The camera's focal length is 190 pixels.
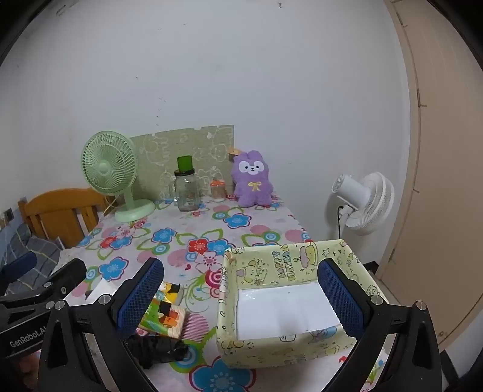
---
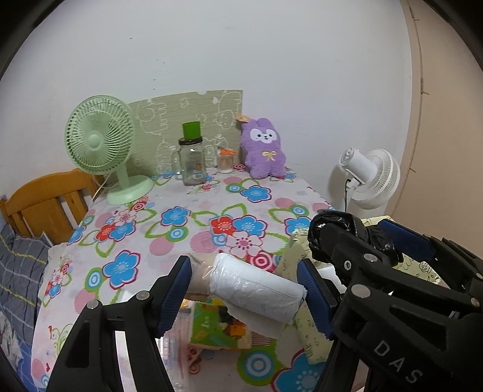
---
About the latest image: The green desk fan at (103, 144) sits 13.1 inches from the camera.
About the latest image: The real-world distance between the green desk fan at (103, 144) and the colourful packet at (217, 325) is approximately 17.7 inches.
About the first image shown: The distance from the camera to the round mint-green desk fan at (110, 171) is 18.1 inches.
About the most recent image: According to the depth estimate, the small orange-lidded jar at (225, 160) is 23.3 inches from the camera.
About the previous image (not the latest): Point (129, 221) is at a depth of 22.6 inches.
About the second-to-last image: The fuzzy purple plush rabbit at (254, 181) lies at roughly 24.9 inches from the camera.
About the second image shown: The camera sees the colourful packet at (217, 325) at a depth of 7.1 inches.
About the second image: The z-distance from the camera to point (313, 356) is 5.7 inches.
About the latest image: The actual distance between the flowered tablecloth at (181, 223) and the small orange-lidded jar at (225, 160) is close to 11.3 inches.
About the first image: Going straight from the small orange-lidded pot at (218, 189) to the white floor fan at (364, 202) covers 23.2 inches.
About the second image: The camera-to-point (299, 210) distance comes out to 17.1 inches.
